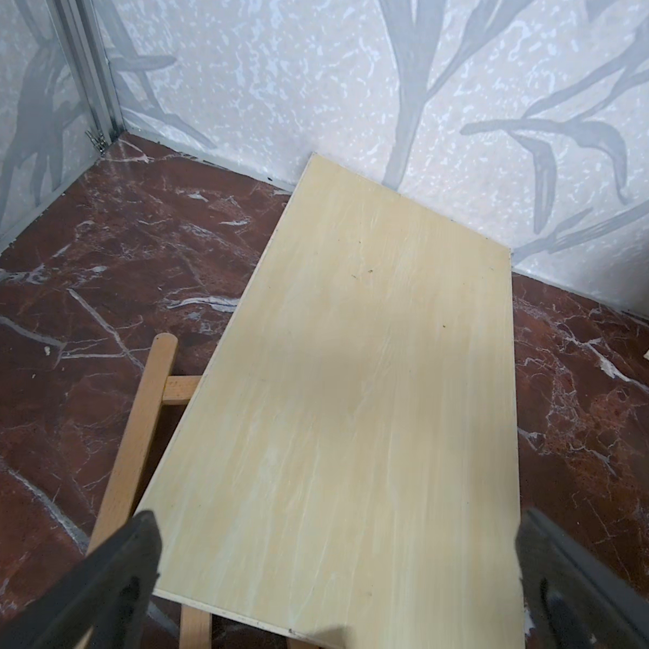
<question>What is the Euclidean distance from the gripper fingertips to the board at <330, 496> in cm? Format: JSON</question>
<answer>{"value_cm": 20.0}</answer>
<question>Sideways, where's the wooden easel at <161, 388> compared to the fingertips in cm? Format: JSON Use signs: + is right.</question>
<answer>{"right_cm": -13.8}</answer>
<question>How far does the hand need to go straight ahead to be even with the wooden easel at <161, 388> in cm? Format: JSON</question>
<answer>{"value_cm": 17.1}</answer>
